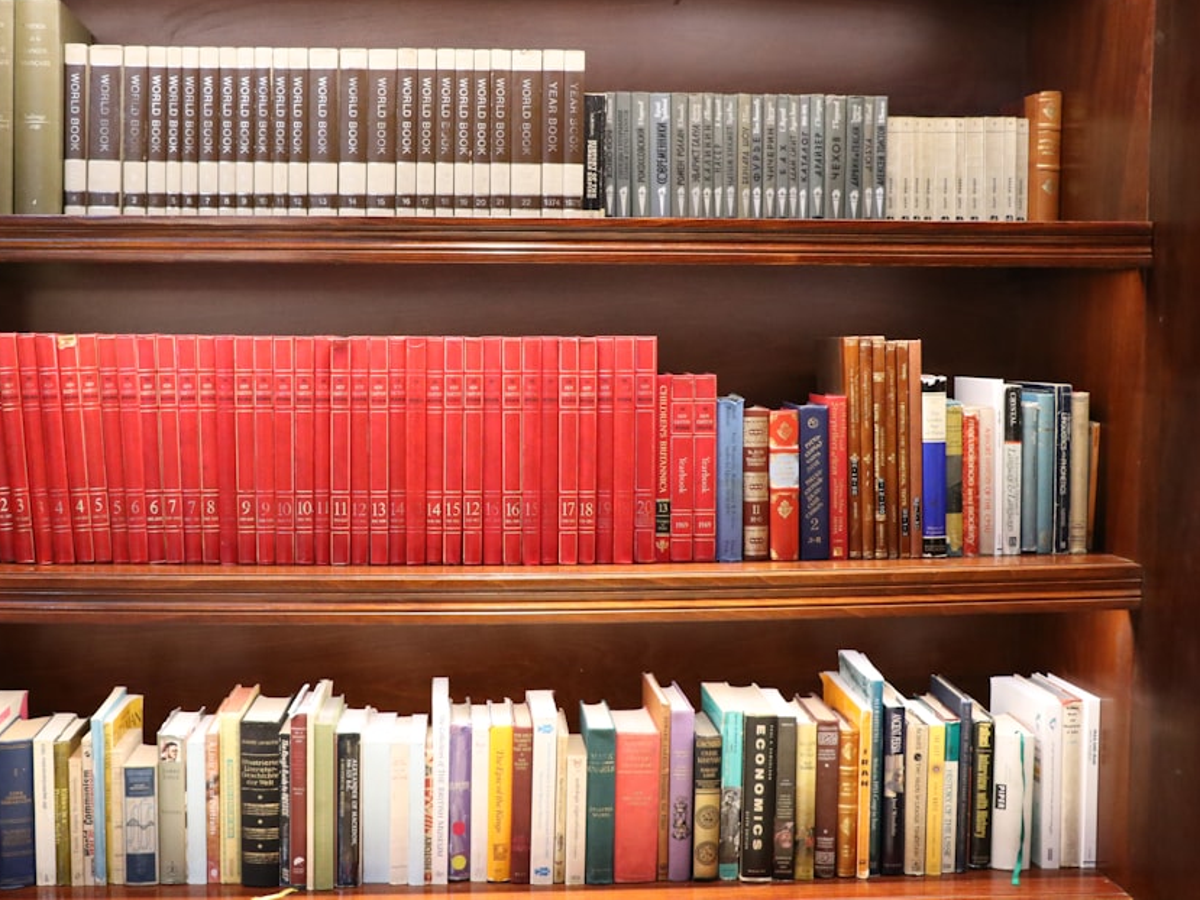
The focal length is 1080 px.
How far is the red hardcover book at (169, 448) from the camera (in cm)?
147.0
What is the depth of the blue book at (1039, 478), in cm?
156.2
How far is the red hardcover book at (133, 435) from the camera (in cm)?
146.8
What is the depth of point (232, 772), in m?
1.524
